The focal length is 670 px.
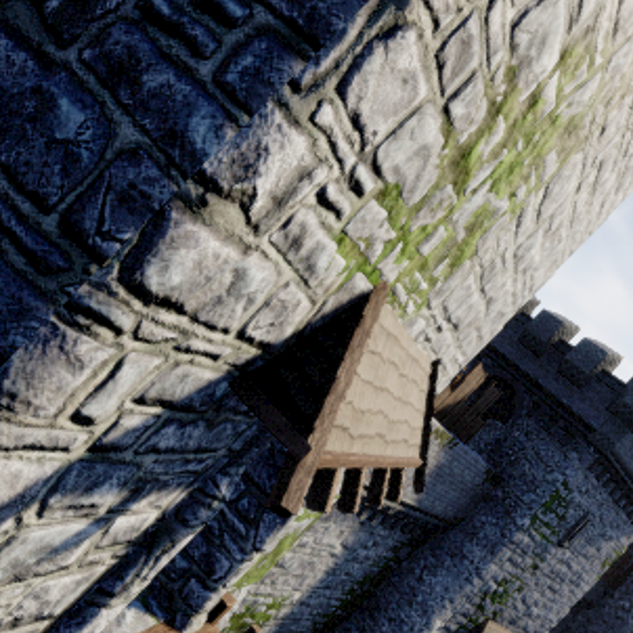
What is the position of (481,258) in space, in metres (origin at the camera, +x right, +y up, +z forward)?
(1.94, 0.67, 7.58)

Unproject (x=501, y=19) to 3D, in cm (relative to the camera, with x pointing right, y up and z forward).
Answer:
(116, 183, 400)

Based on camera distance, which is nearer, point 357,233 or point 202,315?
point 202,315

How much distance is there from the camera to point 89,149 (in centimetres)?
336

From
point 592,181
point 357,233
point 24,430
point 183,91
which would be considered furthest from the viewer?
point 592,181

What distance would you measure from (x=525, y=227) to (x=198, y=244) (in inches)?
218

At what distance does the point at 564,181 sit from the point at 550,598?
27246 millimetres

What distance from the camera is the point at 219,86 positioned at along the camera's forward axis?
3.28 meters

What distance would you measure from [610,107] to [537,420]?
21888mm

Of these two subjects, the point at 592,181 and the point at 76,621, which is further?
the point at 592,181

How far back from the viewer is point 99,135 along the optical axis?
3.36 m

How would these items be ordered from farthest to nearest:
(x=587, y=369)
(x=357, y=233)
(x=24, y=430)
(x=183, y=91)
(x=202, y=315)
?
(x=587, y=369) → (x=357, y=233) → (x=202, y=315) → (x=24, y=430) → (x=183, y=91)

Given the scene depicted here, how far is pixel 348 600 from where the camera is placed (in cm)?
2537

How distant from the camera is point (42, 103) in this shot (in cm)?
350

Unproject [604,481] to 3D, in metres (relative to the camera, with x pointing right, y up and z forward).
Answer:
(12.09, -6.84, 26.61)

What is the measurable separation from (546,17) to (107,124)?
2965mm

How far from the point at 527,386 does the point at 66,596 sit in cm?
2447

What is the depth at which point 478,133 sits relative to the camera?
16.3 feet

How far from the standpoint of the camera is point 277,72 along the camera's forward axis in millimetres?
3271

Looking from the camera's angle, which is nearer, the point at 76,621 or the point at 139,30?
the point at 139,30

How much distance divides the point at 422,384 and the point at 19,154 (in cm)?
662

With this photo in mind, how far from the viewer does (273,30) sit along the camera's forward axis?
10.7 feet

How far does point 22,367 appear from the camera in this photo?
11.2 feet
